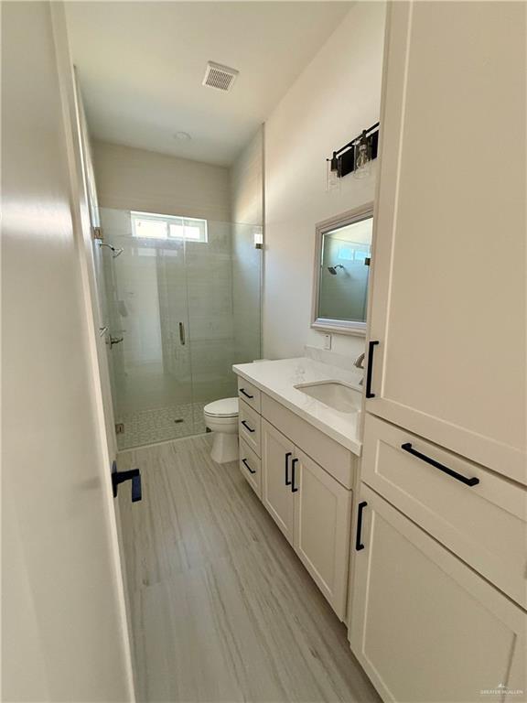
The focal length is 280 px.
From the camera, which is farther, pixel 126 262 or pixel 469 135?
pixel 126 262

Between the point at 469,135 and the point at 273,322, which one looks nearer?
the point at 469,135

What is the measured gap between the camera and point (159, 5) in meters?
1.51

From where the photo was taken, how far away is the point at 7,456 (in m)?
0.21

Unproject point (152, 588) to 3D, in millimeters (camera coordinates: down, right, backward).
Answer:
(1142, -537, -1360)

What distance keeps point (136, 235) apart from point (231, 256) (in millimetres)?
1011

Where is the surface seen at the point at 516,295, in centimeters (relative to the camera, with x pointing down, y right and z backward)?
(-11, 48, -54)

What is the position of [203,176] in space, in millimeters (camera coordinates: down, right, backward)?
(-2026, -693, -3258)

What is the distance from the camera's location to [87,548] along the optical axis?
1.44 ft

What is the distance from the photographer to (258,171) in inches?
106

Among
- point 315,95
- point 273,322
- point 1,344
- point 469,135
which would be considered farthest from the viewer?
point 273,322

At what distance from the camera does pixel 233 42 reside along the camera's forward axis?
172 centimetres

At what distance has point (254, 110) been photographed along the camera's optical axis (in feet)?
7.65

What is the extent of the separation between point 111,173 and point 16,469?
354cm

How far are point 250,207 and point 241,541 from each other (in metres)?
2.93

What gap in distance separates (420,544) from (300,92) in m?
2.64

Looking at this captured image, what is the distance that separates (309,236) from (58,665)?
85.7 inches

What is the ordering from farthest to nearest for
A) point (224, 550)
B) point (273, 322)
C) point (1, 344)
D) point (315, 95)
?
point (273, 322)
point (315, 95)
point (224, 550)
point (1, 344)

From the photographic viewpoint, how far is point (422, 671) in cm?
78

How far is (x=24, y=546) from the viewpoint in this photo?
222mm

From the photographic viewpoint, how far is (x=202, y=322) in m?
3.25

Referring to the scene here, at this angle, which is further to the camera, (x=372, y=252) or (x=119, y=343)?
(x=119, y=343)

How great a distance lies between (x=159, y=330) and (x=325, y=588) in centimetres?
276
